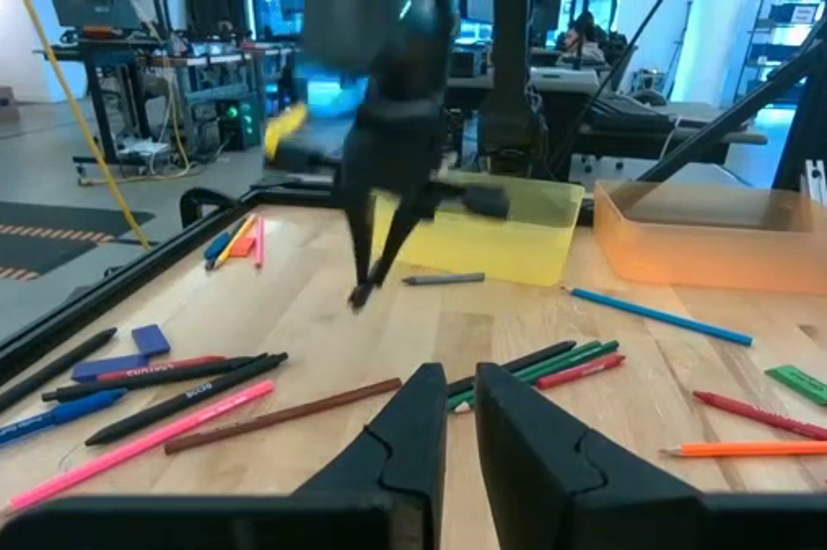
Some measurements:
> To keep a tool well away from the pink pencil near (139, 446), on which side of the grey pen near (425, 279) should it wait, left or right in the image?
Right
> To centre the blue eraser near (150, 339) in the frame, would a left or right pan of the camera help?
Left
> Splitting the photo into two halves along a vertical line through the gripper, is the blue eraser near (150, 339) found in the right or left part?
Left
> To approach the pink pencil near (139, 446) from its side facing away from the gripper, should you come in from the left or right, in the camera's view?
Left
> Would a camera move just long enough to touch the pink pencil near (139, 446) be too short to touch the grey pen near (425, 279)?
Yes
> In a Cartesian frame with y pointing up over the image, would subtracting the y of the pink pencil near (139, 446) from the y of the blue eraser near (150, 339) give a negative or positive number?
Positive
